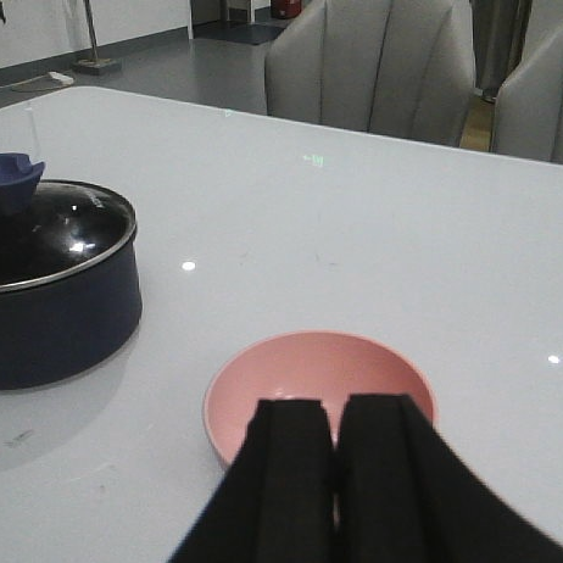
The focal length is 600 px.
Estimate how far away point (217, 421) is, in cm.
34.7
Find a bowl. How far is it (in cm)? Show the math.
Position in the image: (318, 379)
Edge pixels: (203, 411), (413, 365)
Span in the image = sqrt((413 - 203)^2 + (411 - 365)^2) = 215 px
True span ≈ 13.6 cm
Depth = focal length * true span / span in the image = 600 * 13.6 / 215 = 38.0 cm
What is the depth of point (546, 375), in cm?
46.2
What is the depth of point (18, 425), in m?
0.40
